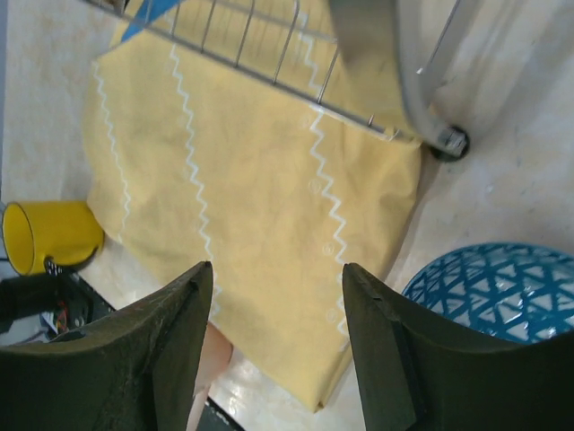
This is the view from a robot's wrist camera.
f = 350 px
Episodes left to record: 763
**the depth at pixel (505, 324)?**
~20.9 centimetres

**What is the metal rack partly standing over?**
The pale yellow cloth

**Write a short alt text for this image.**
A gripper hovers above a yellow cloth on a speckled surface, near a wire rack and a blue container with holes.

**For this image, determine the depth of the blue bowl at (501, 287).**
~20.5 centimetres

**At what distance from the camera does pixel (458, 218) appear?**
~22.6 centimetres

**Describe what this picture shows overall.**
A pale yellow cloth with white wavy lines lies on a light speckled surface, with part of a metal wire rack above it. A yellow cup-like object is at the left edge, and a blue container with holes in it is at the lower right. Two dark gripper fingers reach in from the bottom.

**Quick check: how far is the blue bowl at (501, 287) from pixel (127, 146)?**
~37.5 centimetres

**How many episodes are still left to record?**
There are 763 episodes left to record.

